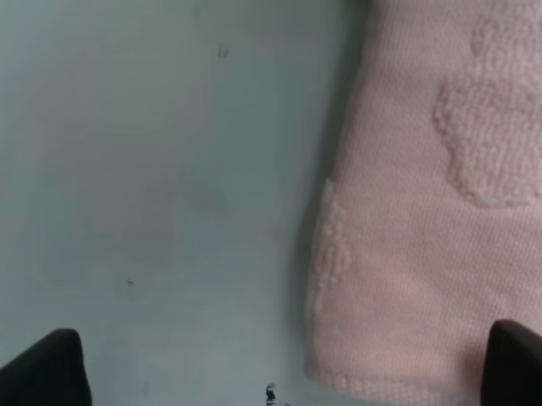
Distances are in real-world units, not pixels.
For the log: distance between pixel (x=179, y=194) and pixel (x=147, y=231)? -> As the crow flies, pixel (x=179, y=194) to pixel (x=147, y=231) is 0.014 meters.
Taking depth into account, what's the distance between pixel (x=133, y=288) and pixel (x=280, y=85)? -> The distance separating pixel (x=133, y=288) and pixel (x=280, y=85) is roughly 0.070 meters.
depth of pixel (x=133, y=288) -> Seen from the camera, pixel (x=133, y=288) lies at a depth of 0.146 meters.
